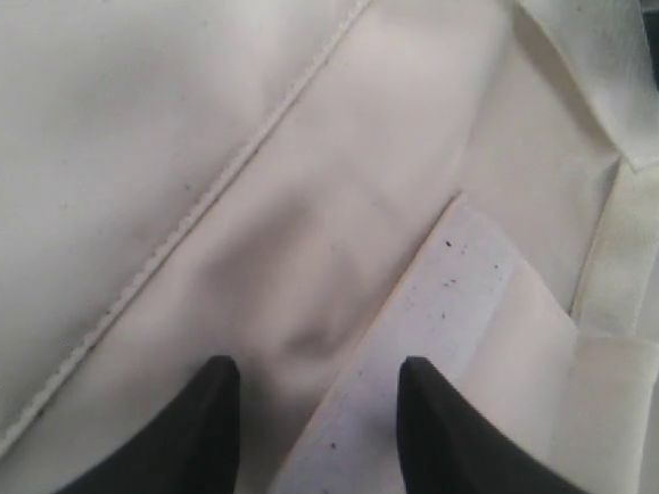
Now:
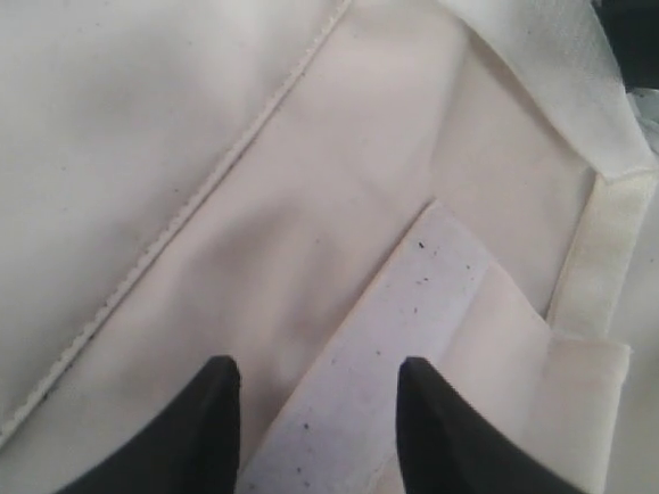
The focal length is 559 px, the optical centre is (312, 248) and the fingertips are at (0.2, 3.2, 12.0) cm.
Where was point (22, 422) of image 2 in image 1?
[15, 441]
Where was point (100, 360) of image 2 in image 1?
[103, 371]
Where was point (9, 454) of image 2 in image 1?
[1, 476]
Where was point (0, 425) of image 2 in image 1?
out of view
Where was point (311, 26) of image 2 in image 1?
[337, 8]
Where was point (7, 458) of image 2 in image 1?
out of view
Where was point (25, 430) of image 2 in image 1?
[18, 450]
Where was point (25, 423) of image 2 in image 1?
[18, 443]
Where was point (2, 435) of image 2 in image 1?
out of view
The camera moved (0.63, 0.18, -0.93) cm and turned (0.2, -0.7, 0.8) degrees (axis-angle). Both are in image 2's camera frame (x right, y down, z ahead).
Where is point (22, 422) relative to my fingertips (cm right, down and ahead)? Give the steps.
In image 1: (15, 441)
Lens distortion: small
With the camera's turn undone = (15, 441) rotated by (-0.2, 0.7, -0.8) degrees = (26, 446)
Disparity in y = 446 - 422 = 24 px
Pixels from centre = 446 - 248 = 198 px
Depth = (focal length * move down - pixels from centre * move ahead) / disparity = (559 * 0.18 - 198 * (-0.93)) / 24 = (100.62 - (-184.14)) / 24 = 284.76 / 24 = 11.9 cm
Right of the camera = (x - centre x) * depth / focal length = (22 - 312) * 11.9 / 559 = -6.2 cm
Down from the camera = (y - centre y) * depth / focal length = (422 - 248) * 11.9 / 559 = 3.7 cm
Offset = (right, down, depth) - fingertips = (-6.2, 3.7, 11.9) - (0.2, 3.2, 12.0) = (-6.4, 0.5, -0.1) cm
Between the fingers? no
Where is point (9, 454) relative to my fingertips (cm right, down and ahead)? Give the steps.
In image 1: (1, 476)
Lens distortion: small
With the camera's turn undone = (1, 476) rotated by (-0.2, 0.7, -0.8) degrees = (13, 481)
Disparity in y = 481 - 454 = 27 px
Pixels from centre = 481 - 248 = 233 px
Depth = (focal length * move down - pixels from centre * move ahead) / disparity = (559 * 0.18 - 233 * (-0.93)) / 27 = (100.62 - (-216.69)) / 27 = 317.31 / 27 = 11.8 cm
Right of the camera = (x - centre x) * depth / focal length = (9 - 312) * 11.8 / 559 = -6.4 cm
Down from the camera = (y - centre y) * depth / focal length = (454 - 248) * 11.8 / 559 = 4.3 cm
Offset = (right, down, depth) - fingertips = (-6.4, 4.3, 11.8) - (0.2, 3.2, 12.0) = (-6.6, 1.1, -0.2) cm
Between the fingers? no
